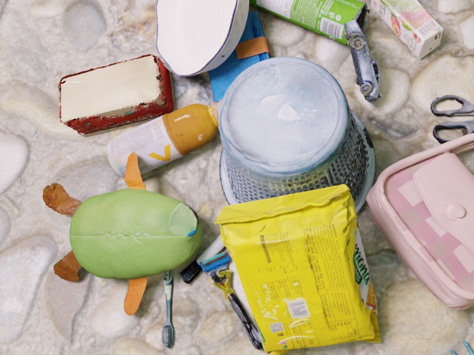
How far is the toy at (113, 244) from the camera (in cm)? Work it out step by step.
Endpoints: (44, 188), (145, 289)
Physical span ≈ 20.1 cm
Span in the image = √((145 − 44)² + (289 − 188)²) = 143 px
Focal length ≈ 550 px
Distance = focal length × physical span ÷ span in the image = 550 × 20.1 ÷ 143 = 77.3 cm
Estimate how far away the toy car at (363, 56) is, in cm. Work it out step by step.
Endpoints: (354, 19), (374, 101)
Physical span ≈ 11.9 cm
Span in the image = √((374 − 354)² + (101 − 19)²) = 84 px
Distance = focal length × physical span ÷ span in the image = 550 × 11.9 ÷ 84 = 77.9 cm
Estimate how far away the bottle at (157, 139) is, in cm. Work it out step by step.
Endpoints: (109, 163), (217, 115)
Physical span ≈ 17.6 cm
Span in the image = √((217 − 109)² + (163 − 115)²) = 118 px
Distance = focal length × physical span ÷ span in the image = 550 × 17.6 ÷ 118 = 82.0 cm
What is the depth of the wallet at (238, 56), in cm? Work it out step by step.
Endpoints: (263, 29), (213, 101)
Physical span ≈ 13.7 cm
Span in the image = √((263 − 213)² + (101 − 29)²) = 88 px
Distance = focal length × physical span ÷ span in the image = 550 × 13.7 ÷ 88 = 85.6 cm
